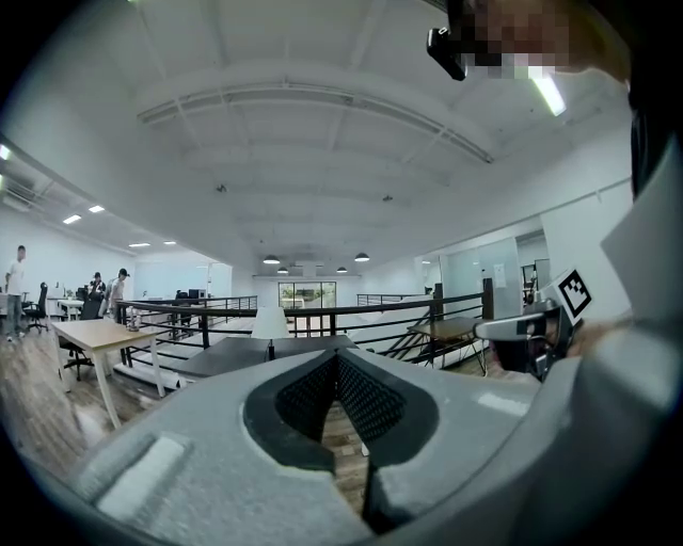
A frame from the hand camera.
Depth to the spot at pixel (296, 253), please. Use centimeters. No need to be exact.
Somewhere near 688 cm.
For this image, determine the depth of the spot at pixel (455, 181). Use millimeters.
I'd say 2995 mm.
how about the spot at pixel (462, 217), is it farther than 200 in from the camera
No
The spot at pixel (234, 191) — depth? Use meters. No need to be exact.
It's about 3.26 m away.
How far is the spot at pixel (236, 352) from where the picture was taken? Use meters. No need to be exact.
Depth: 1.00 m.
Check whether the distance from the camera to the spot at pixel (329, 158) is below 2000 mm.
No
